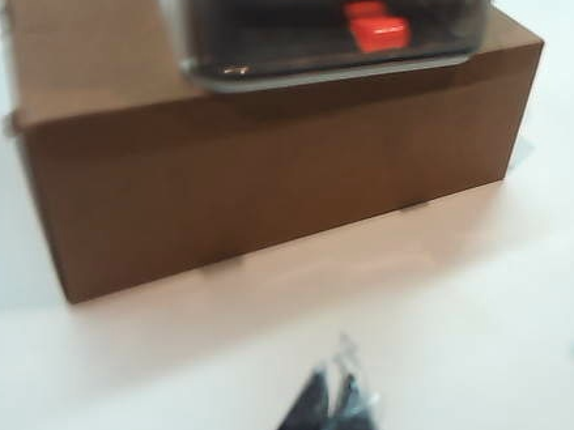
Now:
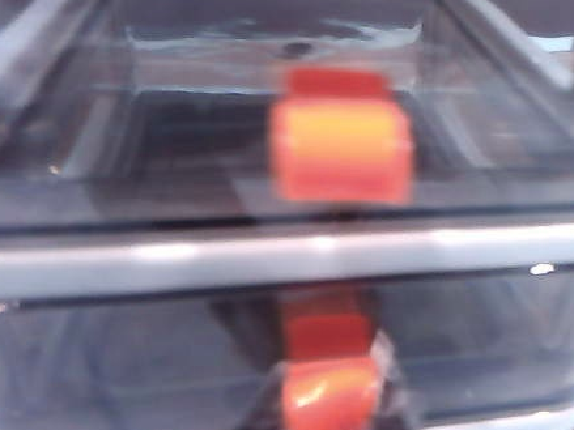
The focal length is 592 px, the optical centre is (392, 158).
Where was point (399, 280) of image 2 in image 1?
out of view
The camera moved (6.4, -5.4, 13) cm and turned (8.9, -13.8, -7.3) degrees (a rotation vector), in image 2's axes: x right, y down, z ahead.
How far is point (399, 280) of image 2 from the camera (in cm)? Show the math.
Match in image 1: out of view, so can't triangulate
Depth ≈ 10.6 cm
